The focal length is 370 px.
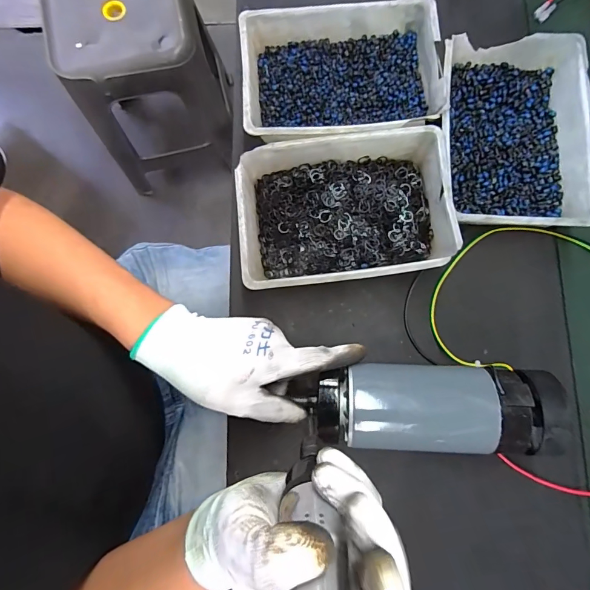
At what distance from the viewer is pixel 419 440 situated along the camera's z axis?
1.045ft

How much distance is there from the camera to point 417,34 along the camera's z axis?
1.298 ft

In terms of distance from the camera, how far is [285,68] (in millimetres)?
404

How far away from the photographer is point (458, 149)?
1.286 feet

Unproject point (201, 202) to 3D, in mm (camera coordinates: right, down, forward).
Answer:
(-325, -324, 1291)

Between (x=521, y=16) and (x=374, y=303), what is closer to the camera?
(x=374, y=303)

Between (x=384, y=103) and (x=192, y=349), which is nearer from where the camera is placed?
(x=192, y=349)

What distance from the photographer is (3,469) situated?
13.63 inches

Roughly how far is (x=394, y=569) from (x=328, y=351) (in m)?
0.17

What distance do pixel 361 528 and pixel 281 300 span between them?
0.765ft

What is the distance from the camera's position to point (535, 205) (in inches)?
14.62

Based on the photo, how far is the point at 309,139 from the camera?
0.36 metres

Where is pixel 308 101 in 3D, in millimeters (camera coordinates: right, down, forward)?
(15, -218, 407)

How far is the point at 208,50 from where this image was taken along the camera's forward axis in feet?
3.52

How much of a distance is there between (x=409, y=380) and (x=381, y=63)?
1.145ft

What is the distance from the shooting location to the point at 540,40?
0.37 meters

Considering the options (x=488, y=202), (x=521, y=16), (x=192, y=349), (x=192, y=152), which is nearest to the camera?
(x=192, y=349)

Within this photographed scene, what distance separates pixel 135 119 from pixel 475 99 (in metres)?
1.23

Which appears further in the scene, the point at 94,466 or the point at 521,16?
the point at 521,16

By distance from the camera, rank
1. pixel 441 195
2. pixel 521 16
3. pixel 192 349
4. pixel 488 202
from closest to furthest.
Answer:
pixel 192 349 < pixel 441 195 < pixel 488 202 < pixel 521 16

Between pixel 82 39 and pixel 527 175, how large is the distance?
90.2cm

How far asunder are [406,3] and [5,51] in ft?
5.43

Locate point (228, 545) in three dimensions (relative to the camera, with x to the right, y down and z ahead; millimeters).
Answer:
(-33, 123, 190)
